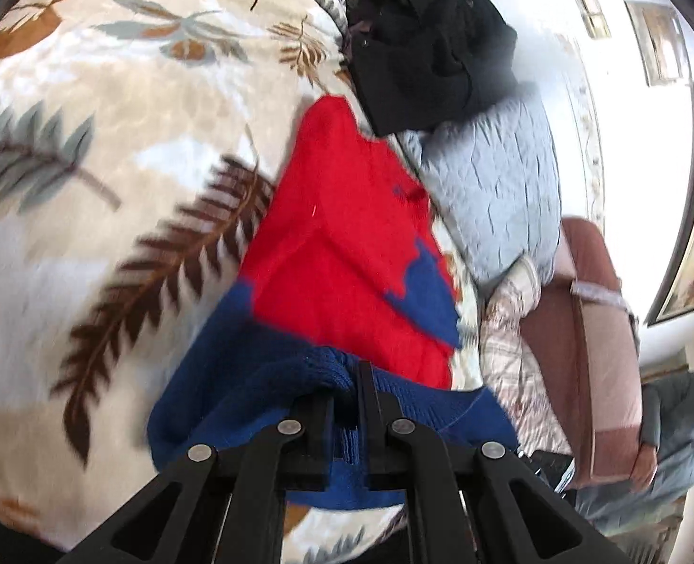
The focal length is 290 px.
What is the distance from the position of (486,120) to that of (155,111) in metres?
0.564

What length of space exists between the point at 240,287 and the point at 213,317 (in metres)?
0.026

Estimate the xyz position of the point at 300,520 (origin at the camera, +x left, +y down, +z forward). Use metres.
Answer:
(0.036, 0.182, 0.167)

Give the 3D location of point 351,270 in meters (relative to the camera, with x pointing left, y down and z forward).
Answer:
(-0.004, -0.011, 0.271)

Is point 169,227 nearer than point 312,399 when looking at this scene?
No

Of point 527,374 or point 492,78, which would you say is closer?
point 492,78

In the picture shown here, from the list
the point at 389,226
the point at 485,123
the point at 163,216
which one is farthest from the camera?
the point at 485,123

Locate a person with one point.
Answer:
(681, 439)

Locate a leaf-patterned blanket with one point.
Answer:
(98, 172)

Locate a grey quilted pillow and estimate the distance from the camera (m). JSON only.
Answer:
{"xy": [496, 187], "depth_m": 0.552}

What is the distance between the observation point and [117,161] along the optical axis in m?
0.113

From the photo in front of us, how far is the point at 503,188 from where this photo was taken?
55.9 cm

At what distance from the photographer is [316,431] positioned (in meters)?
0.075

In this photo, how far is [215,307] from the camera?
0.524 ft

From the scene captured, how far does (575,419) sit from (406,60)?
99.7 cm

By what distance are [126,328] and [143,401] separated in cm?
3.7

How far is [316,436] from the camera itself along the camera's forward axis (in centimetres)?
7.2

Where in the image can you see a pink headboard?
(596,343)

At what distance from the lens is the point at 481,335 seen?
679 mm

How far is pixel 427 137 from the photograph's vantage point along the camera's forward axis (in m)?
0.521

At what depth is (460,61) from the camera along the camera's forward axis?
398 millimetres

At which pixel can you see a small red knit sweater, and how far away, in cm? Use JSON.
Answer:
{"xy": [339, 248], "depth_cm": 25.3}
